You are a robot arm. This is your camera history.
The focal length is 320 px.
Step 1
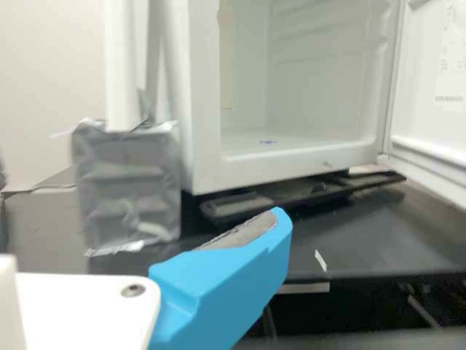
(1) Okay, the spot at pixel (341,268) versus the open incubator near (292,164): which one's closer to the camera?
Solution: the spot at pixel (341,268)
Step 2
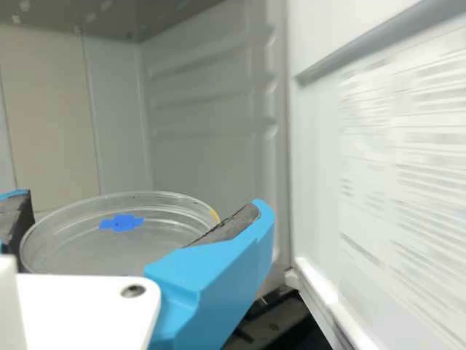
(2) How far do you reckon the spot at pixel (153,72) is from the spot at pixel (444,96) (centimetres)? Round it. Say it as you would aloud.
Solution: forty-five centimetres
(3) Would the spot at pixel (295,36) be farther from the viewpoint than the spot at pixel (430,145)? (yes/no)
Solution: yes
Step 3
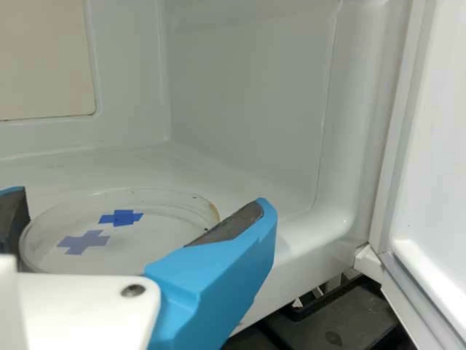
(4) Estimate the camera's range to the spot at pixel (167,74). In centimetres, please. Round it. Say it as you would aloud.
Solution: thirty-nine centimetres
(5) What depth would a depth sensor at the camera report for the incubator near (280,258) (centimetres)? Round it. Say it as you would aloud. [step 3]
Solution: eighteen centimetres
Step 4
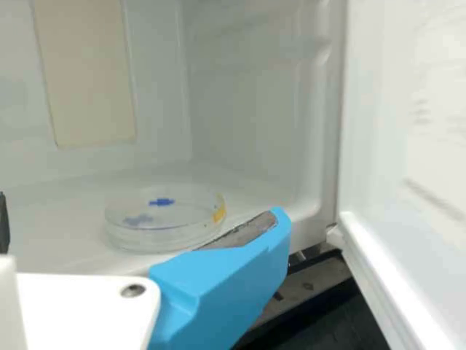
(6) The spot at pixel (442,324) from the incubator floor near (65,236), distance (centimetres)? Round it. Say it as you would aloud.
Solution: twenty-six centimetres
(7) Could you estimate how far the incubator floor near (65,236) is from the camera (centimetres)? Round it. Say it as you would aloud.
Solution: twenty-six centimetres
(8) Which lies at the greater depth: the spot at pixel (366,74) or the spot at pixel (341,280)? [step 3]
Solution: the spot at pixel (341,280)
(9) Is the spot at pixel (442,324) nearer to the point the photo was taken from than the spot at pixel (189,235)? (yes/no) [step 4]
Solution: yes
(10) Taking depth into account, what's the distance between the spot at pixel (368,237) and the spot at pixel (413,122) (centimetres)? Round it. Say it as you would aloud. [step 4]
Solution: nine centimetres
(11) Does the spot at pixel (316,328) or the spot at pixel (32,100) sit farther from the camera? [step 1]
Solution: the spot at pixel (32,100)
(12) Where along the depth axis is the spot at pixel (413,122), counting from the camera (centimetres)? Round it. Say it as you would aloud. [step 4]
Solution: fifteen centimetres
